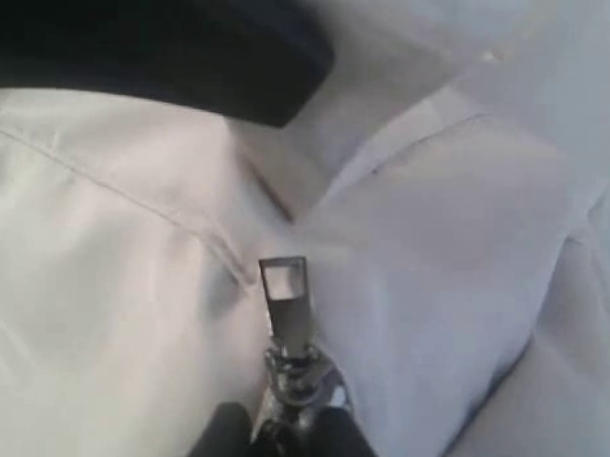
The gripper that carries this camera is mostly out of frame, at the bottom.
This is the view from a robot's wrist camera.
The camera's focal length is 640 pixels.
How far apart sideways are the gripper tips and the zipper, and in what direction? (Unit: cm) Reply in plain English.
The sideways correction needed to align the end effector with the zipper is 0.5 centimetres right.
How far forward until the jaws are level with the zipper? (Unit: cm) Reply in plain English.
Along the gripper's pointing direction, the zipper lies ahead of the fingertips by 0.5 centimetres.
